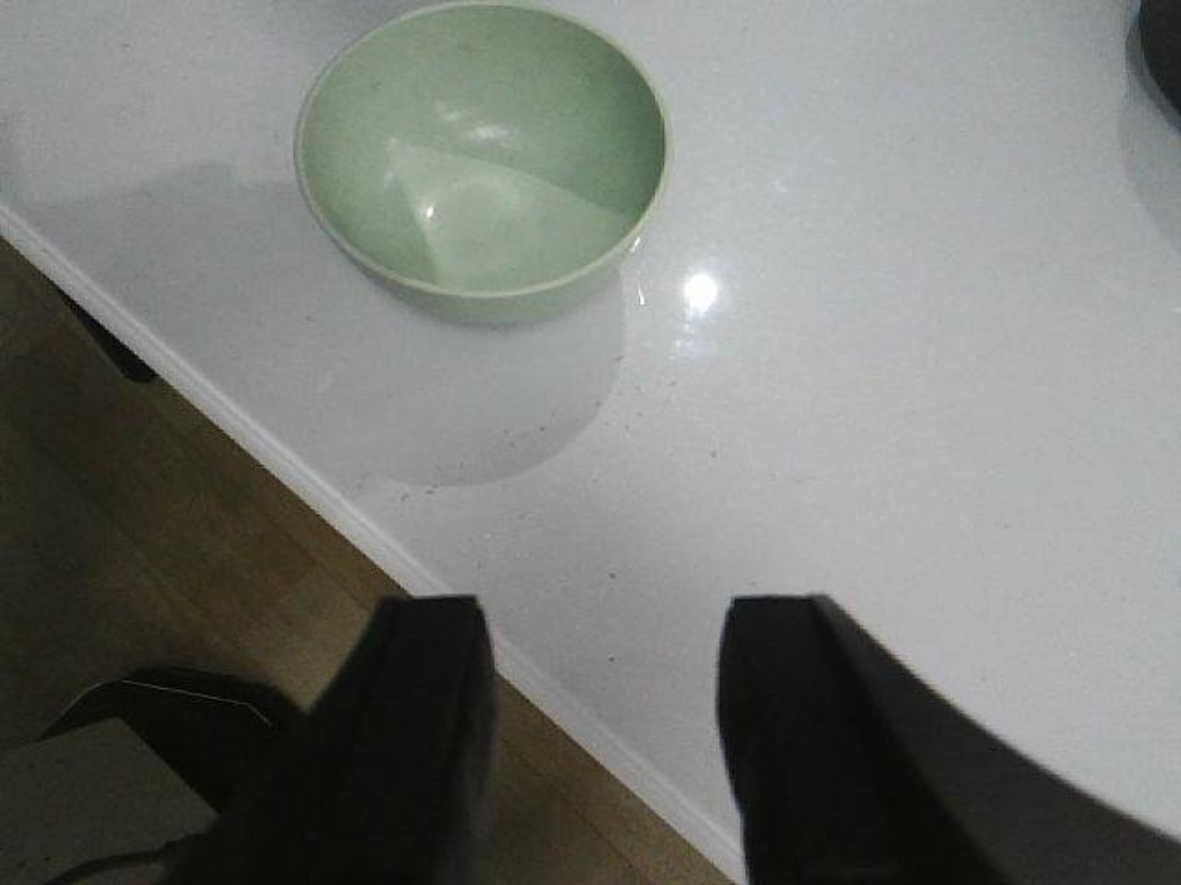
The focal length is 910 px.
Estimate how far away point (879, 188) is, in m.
0.402
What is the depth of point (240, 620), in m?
1.060
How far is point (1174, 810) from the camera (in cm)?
30.2
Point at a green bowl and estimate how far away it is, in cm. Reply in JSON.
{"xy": [482, 163], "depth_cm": 37.6}
